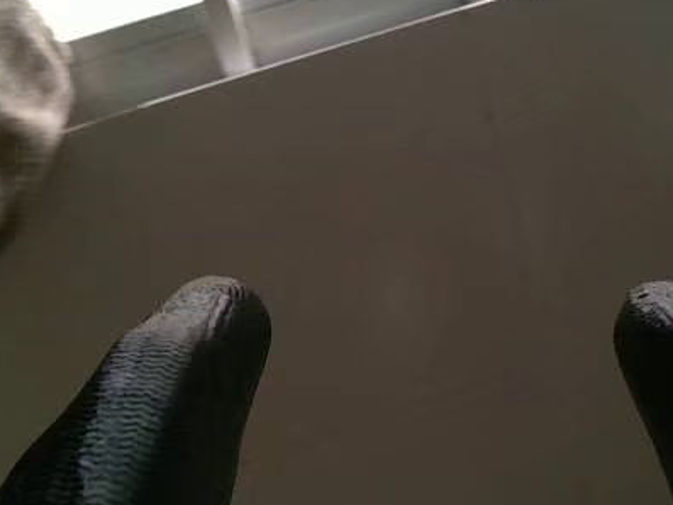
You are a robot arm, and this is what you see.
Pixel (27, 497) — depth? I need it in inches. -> 2.4 inches.
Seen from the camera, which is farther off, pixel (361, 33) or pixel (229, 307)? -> Pixel (361, 33).
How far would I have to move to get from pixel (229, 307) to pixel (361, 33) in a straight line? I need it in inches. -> 16.6 inches.
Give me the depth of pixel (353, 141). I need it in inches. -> 16.1 inches.
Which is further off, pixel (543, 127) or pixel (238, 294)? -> Pixel (543, 127).
